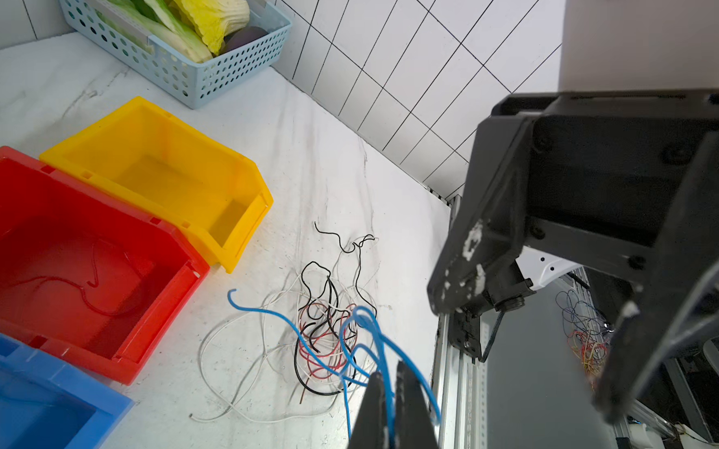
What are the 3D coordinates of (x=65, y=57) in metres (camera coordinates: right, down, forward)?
(-0.386, -0.207, 0.391)

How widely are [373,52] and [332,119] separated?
15.4 cm

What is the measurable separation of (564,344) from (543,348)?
0.358 feet

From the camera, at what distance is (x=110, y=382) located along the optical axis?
260 millimetres

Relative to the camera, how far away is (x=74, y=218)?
0.290 meters

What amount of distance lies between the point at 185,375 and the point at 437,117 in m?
0.612

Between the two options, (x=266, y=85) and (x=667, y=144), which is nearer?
(x=667, y=144)

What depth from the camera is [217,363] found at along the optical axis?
310 mm

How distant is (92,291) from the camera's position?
0.947 feet

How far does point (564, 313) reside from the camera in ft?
2.418

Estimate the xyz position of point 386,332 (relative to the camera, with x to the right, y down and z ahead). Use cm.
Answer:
(4.5, 16.0, 43.0)

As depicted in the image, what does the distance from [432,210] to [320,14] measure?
0.457m

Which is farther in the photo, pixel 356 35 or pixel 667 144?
pixel 356 35

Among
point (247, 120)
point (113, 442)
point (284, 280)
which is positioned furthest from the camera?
point (247, 120)

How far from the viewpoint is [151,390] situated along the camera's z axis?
275 millimetres

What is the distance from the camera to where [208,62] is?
0.406m

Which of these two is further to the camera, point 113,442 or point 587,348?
point 587,348

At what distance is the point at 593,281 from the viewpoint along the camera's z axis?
4.57 inches

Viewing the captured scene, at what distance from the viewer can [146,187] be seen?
1.173 feet

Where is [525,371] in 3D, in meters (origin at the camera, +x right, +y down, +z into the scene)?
(0.344, 0.285, 0.546)

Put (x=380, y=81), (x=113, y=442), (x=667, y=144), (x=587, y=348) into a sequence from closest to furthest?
1. (x=667, y=144)
2. (x=113, y=442)
3. (x=380, y=81)
4. (x=587, y=348)

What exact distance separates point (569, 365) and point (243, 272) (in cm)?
75.7

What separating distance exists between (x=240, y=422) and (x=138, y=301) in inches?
6.26
